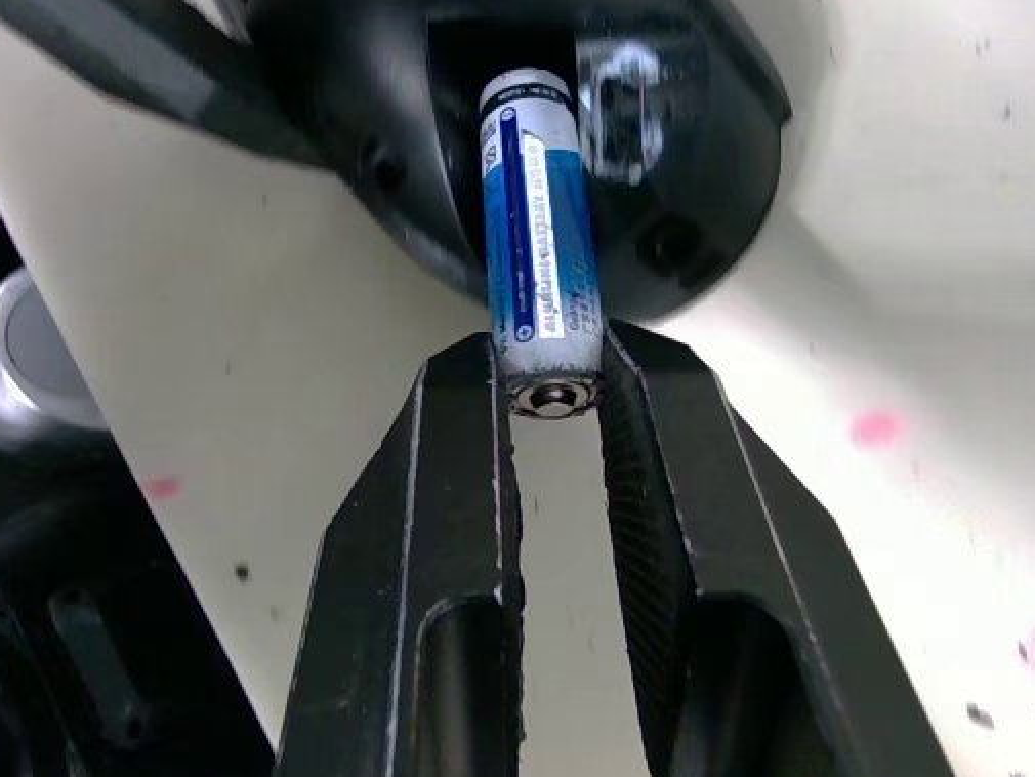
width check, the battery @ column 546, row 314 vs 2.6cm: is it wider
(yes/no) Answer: no
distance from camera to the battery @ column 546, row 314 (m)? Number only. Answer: 0.095
